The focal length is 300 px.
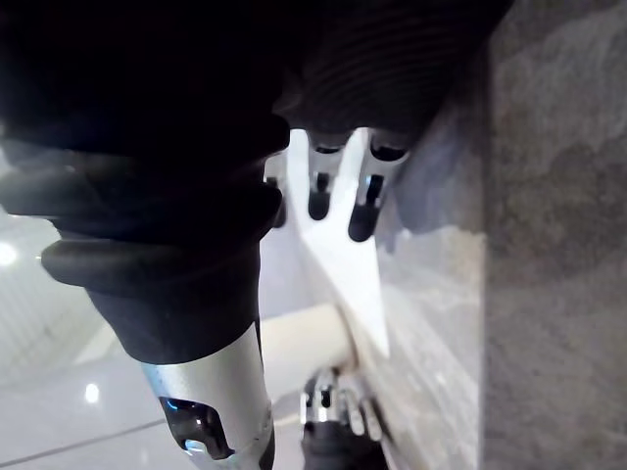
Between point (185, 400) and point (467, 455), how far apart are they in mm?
175

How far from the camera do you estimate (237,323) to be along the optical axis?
0.083 meters

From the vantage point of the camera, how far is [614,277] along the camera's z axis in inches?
3.44

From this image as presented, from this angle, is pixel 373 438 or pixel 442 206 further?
pixel 373 438

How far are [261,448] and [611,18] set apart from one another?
16.7 cm

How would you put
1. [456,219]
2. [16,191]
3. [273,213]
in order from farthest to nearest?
[456,219] > [273,213] > [16,191]

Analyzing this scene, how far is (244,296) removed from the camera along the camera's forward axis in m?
0.081

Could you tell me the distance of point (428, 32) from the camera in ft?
0.198

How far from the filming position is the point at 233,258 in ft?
0.227

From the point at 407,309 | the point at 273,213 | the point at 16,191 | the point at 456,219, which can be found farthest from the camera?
the point at 407,309

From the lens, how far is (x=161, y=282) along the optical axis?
64 millimetres

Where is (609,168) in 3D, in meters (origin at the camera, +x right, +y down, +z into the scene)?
(0.082, -0.021, 0.078)

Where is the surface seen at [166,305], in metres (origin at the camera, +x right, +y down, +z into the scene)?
(-0.033, 0.014, 0.070)

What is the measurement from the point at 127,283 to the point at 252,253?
2.8 cm

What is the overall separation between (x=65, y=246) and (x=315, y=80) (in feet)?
0.216

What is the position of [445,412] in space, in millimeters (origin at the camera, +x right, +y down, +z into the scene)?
(87, 103, 184)

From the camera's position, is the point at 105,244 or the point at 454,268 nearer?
the point at 105,244

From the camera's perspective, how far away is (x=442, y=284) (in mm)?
152

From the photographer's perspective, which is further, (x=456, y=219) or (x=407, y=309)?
(x=407, y=309)

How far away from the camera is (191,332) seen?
77 mm

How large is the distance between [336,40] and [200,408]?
10.5 cm

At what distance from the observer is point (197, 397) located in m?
0.090

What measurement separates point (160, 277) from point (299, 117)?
55 mm
